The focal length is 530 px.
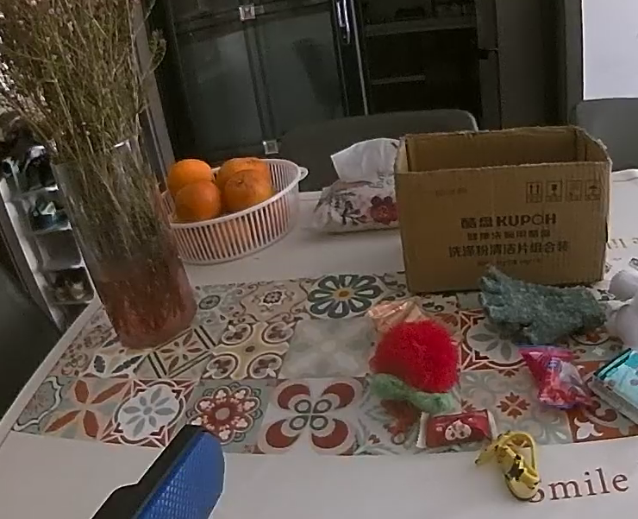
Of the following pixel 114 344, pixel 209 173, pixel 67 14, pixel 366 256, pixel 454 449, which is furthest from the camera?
pixel 209 173

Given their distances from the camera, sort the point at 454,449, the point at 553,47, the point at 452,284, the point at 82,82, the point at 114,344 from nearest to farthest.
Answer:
the point at 454,449 → the point at 82,82 → the point at 452,284 → the point at 114,344 → the point at 553,47

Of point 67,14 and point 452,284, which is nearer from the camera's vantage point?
point 67,14

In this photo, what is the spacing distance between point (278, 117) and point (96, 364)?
1.420 m

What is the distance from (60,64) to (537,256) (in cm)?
55.0

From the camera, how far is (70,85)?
48.6 cm

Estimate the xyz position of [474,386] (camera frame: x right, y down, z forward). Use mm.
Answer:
(141, 117, 463)

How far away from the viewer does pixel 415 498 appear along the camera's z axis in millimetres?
373

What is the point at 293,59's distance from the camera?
69.64 inches

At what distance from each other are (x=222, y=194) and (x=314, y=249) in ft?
0.515

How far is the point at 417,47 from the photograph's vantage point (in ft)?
10.626

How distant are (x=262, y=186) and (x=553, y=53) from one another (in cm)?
132.4

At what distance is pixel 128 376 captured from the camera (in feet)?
1.948

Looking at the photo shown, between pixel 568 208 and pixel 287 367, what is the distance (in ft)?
1.116

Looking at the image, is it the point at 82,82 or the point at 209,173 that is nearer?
the point at 82,82

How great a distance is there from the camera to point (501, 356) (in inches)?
19.28

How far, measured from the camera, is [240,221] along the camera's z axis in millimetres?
759

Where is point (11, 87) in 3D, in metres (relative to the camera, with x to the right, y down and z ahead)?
(-0.329, -0.174, 0.464)

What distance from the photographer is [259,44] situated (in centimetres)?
176.7

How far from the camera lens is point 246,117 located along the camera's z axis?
191.5 centimetres

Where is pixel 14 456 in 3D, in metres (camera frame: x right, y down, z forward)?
(-0.361, 0.211, 0.504)

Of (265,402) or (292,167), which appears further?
(292,167)

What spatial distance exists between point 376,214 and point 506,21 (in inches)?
51.40
